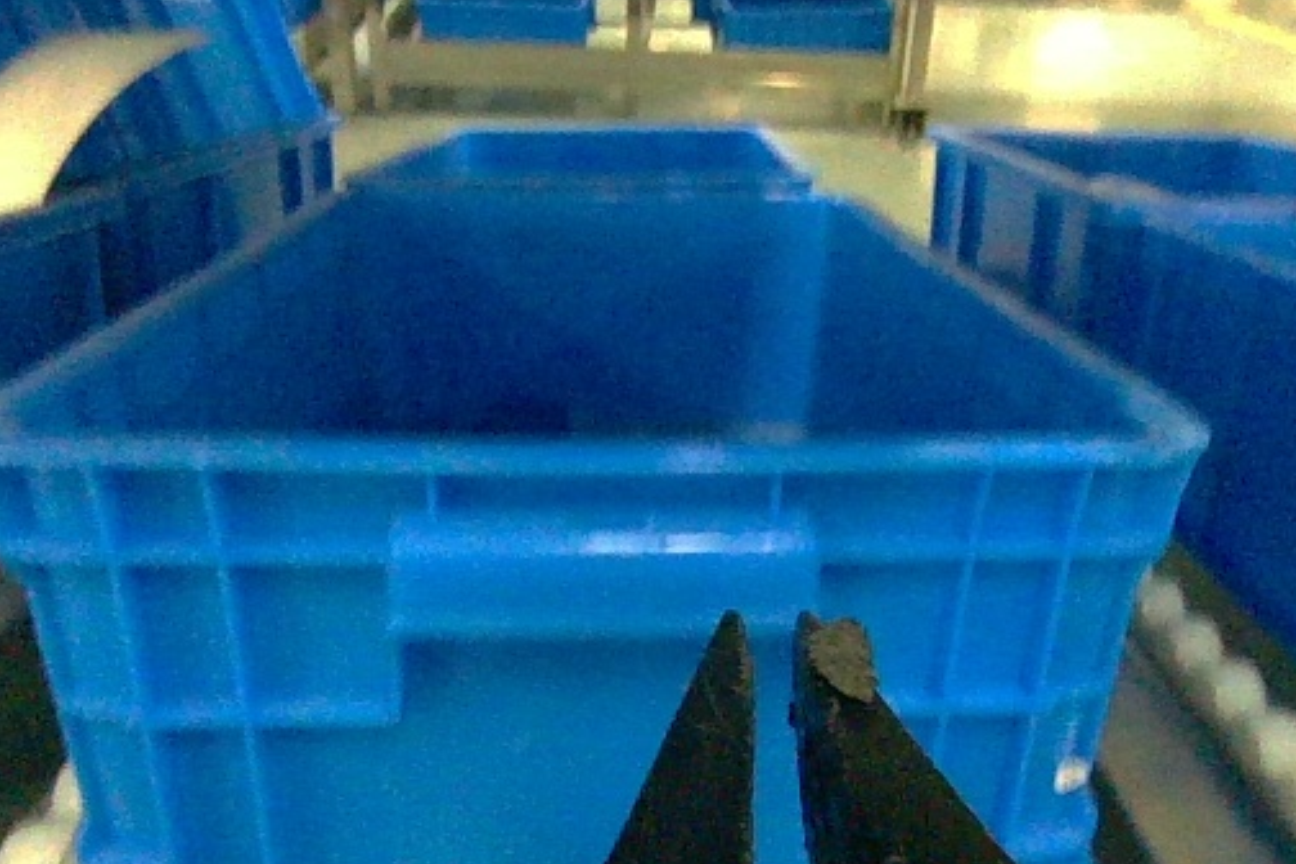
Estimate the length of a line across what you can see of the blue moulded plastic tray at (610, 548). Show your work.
True size: about 29.1 cm
Endpoints: (24, 580), (1172, 518)
Apparent size = sqrt((1172 - 24)^2 + (580 - 518)^2) = 1150 px
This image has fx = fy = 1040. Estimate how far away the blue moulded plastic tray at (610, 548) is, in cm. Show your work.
Depth = focal length * true size / apparent size = 1040 * 29.1 / 1150 = 26.3 cm
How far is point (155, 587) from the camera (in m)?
0.26
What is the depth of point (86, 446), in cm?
24.0
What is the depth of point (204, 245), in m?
0.76
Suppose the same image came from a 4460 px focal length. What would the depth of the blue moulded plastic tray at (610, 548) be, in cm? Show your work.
Depth = focal length * true size / apparent size = 4460 * 29.1 / 1150 = 112.9 cm
